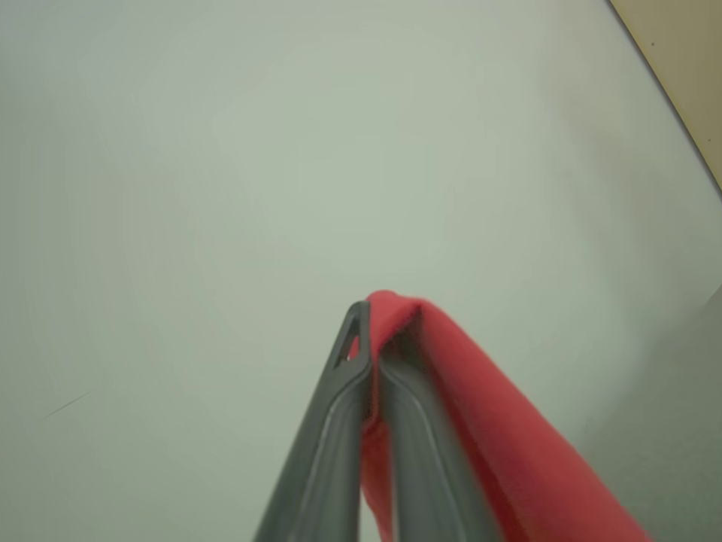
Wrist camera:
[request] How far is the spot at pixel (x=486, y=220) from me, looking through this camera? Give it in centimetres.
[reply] 95.5 centimetres
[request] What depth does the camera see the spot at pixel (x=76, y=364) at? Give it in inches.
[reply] 24.6 inches
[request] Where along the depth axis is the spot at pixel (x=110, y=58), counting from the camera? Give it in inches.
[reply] 27.4 inches
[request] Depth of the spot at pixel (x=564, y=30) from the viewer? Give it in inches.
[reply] 48.4 inches
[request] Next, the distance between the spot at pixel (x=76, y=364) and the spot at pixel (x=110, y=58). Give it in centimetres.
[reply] 56.1 centimetres
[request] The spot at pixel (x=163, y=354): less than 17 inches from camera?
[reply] No
